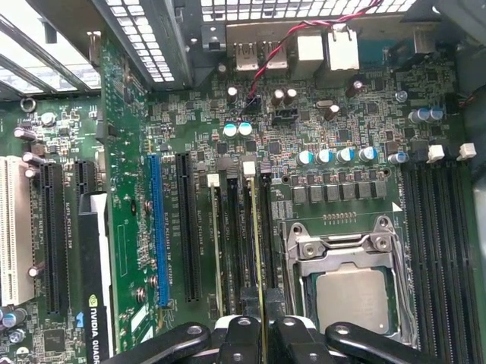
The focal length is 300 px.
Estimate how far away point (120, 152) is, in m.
0.130
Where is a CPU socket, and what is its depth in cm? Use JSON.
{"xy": [349, 291], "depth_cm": 18.3}
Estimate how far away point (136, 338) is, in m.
0.133
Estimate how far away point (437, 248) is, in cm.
19.2
